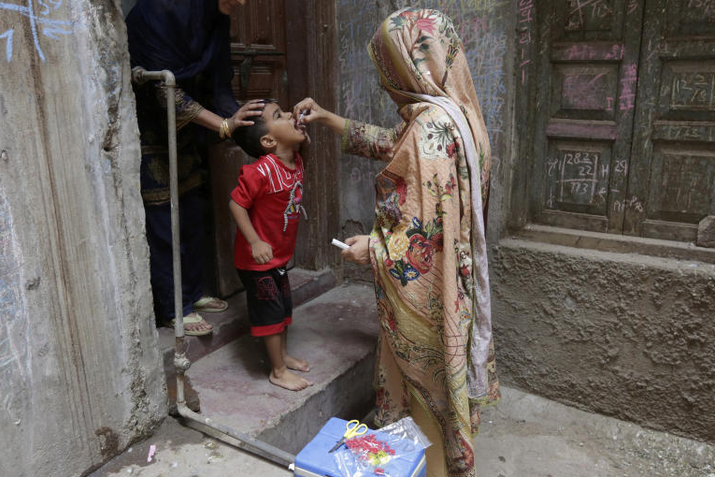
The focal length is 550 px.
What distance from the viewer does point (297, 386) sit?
2.58 m

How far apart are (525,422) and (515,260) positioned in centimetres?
92

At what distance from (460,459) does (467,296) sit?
0.68 metres

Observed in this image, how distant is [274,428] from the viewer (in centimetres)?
233

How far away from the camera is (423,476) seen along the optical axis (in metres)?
1.66

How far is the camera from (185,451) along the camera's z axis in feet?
6.99

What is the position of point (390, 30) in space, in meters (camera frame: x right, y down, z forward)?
(0.12, -0.77, 2.00)

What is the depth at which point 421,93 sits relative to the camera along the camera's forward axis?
2039mm

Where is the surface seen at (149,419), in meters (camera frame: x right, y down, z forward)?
(-0.80, 0.70, 2.21)

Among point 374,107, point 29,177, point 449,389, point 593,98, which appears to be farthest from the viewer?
point 374,107

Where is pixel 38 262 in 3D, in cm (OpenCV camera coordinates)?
(-99, 7, 177)

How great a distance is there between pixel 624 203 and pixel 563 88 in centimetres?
68

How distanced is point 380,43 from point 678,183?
166cm

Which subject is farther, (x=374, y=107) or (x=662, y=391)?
(x=374, y=107)

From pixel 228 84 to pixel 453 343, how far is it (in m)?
1.69

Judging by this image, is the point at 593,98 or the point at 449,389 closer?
the point at 449,389

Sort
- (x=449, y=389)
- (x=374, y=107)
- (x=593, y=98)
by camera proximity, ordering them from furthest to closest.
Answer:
(x=374, y=107), (x=593, y=98), (x=449, y=389)

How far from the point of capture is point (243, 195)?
7.59 feet

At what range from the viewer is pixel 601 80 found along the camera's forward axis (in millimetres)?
2705

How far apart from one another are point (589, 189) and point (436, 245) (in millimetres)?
1293

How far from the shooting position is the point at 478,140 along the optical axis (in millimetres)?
2070

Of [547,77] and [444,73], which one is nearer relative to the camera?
[444,73]

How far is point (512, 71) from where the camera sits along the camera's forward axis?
2827 millimetres
